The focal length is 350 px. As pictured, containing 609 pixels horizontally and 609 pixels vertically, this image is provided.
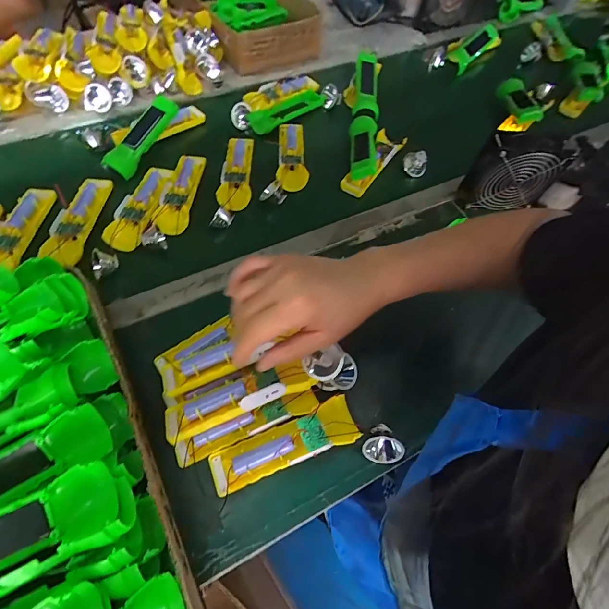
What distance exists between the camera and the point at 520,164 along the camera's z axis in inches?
20.46

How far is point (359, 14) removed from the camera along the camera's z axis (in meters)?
0.84

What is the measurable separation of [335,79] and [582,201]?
54.8 cm

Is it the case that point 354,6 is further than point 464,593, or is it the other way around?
point 354,6

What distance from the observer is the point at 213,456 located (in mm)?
380

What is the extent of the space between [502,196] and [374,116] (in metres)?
0.29

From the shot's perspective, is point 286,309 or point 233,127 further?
point 233,127

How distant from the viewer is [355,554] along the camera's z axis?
519mm

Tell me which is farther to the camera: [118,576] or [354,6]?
[354,6]

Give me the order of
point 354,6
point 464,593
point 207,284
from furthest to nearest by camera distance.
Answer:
point 354,6 → point 207,284 → point 464,593

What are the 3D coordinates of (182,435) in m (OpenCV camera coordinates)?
(-0.122, 0.130, 0.352)

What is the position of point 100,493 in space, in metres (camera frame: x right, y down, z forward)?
(-0.169, 0.157, 0.293)

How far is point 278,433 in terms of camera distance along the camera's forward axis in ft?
1.27

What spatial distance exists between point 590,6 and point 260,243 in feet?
4.63

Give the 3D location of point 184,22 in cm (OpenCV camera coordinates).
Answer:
(-24.3, -57.2, 71.7)

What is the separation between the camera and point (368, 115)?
2.214ft

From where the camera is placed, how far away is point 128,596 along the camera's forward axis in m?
0.28

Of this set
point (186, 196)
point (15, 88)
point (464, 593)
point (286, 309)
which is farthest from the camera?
point (15, 88)

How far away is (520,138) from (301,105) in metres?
0.41

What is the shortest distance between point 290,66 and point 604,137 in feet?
2.23

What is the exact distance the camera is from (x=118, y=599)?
0.28 m

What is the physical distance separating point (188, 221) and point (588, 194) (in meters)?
0.63

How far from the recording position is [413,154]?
0.62 meters
